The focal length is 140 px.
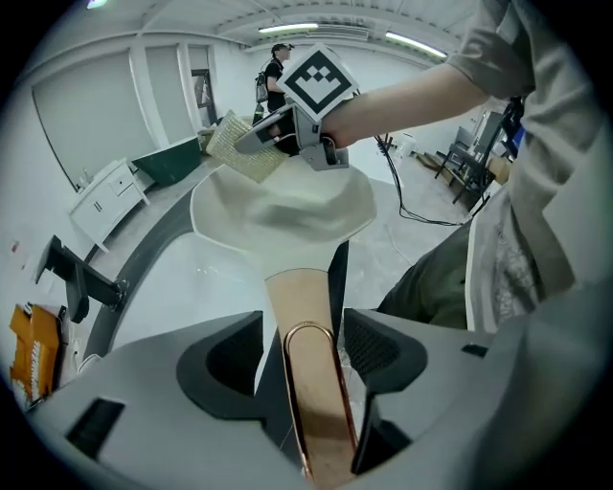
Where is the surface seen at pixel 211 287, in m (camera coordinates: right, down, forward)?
(-0.174, 0.084, 0.236)

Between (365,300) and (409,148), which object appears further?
(409,148)

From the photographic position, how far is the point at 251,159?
0.745 feet

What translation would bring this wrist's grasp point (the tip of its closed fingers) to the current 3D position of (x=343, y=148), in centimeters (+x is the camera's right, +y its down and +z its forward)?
(5.3, -20.2, 9.2)

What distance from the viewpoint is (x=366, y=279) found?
1028 mm

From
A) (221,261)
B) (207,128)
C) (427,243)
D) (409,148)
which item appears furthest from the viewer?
(409,148)

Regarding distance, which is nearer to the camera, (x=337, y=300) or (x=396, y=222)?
(x=337, y=300)

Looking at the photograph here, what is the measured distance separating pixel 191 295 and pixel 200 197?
0.179m

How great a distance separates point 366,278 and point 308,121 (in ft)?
3.577

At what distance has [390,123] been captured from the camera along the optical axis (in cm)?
14.7

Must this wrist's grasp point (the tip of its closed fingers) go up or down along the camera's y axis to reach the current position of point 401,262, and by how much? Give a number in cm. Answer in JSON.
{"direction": "down", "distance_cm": 12.6}

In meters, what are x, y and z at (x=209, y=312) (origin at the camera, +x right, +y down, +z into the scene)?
(-0.163, 0.120, 0.208)

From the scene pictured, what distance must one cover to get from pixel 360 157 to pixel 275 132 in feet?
4.096

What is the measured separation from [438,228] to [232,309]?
7.374 feet

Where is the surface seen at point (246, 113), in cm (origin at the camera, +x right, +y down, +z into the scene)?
(-156.8, -349.0, 298.4)

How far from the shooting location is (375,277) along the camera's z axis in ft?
3.425

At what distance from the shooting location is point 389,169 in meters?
0.985

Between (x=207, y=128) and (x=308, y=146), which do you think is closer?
(x=308, y=146)

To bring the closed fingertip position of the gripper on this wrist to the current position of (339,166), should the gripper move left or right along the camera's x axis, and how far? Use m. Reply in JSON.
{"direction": "right", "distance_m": 0.046}

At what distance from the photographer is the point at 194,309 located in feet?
0.678

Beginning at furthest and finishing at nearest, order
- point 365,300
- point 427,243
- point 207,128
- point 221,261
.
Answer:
point 207,128 → point 427,243 → point 365,300 → point 221,261

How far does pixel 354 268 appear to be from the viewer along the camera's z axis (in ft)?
3.540

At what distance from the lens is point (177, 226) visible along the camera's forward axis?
0.975 feet

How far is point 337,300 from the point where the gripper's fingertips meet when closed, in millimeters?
102

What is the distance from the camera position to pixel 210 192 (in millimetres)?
233

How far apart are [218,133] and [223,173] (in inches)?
3.54

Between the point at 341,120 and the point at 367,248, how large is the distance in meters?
1.180
